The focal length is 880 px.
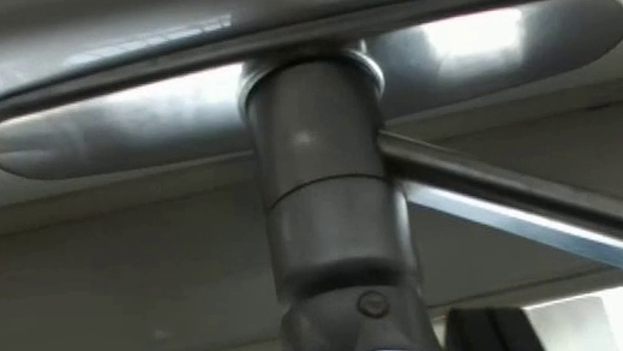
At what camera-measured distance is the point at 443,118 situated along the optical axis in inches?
14.70

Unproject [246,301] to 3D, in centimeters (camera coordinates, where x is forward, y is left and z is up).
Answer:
(36.0, 2.7, -5.2)

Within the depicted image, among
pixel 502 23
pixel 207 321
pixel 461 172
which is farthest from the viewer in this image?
pixel 207 321

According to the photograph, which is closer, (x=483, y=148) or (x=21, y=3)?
(x=21, y=3)

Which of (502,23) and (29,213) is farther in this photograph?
(29,213)

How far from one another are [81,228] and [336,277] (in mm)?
155

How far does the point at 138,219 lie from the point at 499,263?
0.154m

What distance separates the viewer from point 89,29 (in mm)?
299

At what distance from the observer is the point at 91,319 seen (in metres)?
0.364

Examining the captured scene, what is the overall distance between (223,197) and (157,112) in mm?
69

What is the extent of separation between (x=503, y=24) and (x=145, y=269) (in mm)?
174

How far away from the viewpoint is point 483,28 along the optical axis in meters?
0.320

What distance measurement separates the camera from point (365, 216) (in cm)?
28.1

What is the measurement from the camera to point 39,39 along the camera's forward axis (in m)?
0.299

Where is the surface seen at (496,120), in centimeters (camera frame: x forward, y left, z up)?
(37.9, -7.9, 2.3)

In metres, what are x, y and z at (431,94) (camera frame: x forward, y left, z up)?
(0.344, -0.046, 0.031)

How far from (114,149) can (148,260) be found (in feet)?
0.187

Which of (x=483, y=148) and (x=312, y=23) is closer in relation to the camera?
(x=312, y=23)

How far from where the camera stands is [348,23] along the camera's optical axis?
1.014 feet

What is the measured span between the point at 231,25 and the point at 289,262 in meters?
0.085

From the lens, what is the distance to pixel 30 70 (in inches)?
12.11

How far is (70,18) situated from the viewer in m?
0.294

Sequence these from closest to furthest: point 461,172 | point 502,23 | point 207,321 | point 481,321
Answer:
point 481,321 < point 461,172 < point 502,23 < point 207,321
